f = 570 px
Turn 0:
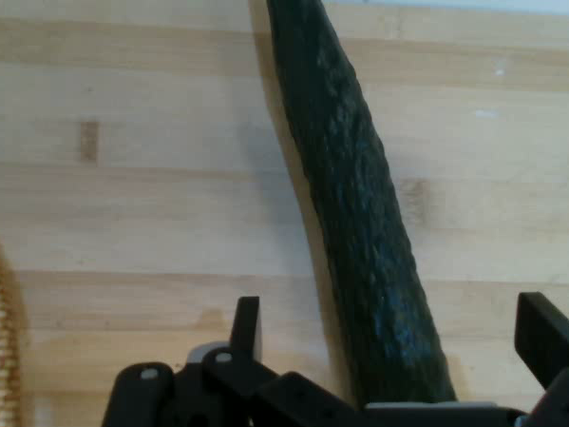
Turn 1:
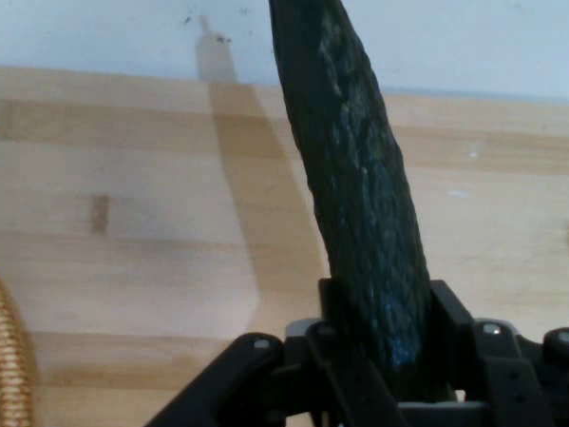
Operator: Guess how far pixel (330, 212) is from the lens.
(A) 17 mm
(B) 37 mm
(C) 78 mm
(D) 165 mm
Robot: (D) 165 mm
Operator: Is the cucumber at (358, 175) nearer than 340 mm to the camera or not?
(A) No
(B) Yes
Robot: (B) Yes
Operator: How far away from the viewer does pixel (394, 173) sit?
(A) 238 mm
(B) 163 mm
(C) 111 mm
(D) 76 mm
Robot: (B) 163 mm
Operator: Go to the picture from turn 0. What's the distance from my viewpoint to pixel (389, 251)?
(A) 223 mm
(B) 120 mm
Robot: (A) 223 mm
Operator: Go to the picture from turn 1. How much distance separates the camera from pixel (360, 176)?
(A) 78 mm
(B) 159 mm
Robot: (B) 159 mm
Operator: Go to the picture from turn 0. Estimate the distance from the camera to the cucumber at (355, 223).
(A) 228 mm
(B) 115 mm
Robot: (A) 228 mm
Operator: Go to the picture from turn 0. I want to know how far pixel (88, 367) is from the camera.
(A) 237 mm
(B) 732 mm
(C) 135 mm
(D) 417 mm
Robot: (A) 237 mm
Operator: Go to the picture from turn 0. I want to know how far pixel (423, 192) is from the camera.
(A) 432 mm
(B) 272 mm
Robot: (B) 272 mm
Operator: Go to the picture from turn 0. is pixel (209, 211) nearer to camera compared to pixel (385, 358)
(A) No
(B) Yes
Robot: (A) No
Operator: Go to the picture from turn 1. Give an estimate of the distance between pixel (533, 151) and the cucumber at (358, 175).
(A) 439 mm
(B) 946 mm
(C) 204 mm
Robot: (C) 204 mm
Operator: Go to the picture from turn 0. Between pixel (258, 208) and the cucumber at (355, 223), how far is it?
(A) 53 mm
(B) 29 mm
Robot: (A) 53 mm
